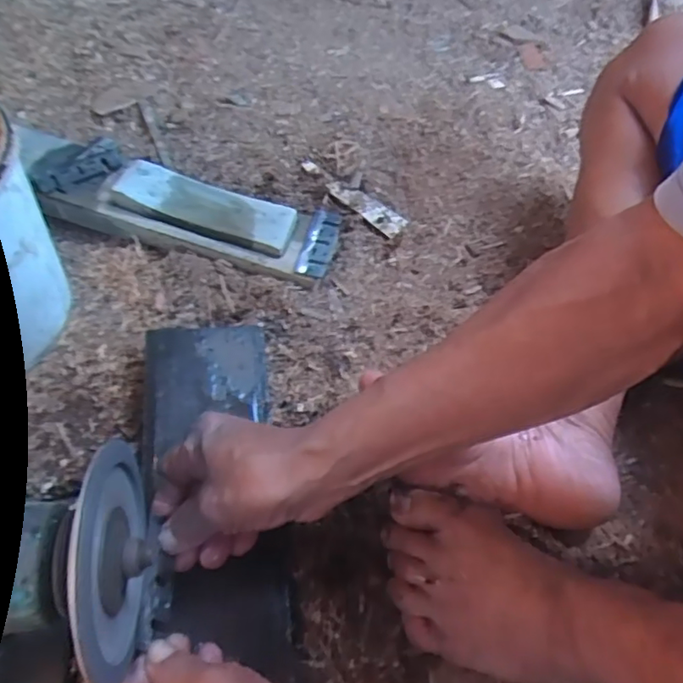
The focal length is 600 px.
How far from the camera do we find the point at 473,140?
2.383 feet

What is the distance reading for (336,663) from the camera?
0.405 meters

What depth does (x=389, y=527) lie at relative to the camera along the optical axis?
1.497 ft

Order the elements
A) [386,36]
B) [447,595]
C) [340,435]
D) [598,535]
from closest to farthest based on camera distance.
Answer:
[340,435] < [447,595] < [598,535] < [386,36]

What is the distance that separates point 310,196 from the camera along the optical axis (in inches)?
26.18

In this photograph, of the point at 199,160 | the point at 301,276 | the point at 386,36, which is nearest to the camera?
the point at 301,276

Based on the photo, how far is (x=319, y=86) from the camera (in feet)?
2.560

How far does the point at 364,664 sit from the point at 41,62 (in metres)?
0.799

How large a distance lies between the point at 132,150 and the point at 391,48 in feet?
1.295

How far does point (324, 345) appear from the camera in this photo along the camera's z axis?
1.819 feet

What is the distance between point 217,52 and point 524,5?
1.494 ft

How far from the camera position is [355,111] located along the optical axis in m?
0.755

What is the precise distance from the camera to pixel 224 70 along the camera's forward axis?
0.789m

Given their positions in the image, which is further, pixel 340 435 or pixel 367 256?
pixel 367 256

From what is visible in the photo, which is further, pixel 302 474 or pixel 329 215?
pixel 329 215

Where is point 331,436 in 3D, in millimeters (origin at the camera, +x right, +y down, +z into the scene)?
(-6, 55, 343)

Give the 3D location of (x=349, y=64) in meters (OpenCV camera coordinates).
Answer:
(0.011, -0.375, 0.812)

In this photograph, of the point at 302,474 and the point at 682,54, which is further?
the point at 682,54

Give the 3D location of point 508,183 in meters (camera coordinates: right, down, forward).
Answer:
(0.191, -0.182, 0.688)

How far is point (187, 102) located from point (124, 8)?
0.262 meters

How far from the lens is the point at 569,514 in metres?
0.454

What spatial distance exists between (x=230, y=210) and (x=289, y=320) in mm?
127

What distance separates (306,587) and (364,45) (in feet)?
2.355
